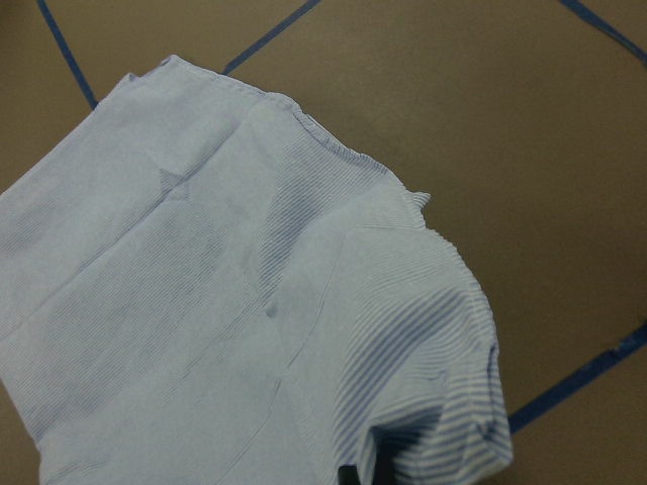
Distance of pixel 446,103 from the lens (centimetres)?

38.1 centimetres

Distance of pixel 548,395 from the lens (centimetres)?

30.1 centimetres

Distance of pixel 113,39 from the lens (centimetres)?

52.1 centimetres

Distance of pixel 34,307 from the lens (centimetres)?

41.4 centimetres

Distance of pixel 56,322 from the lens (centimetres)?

39.7 centimetres

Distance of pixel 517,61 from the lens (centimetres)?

37.4 centimetres

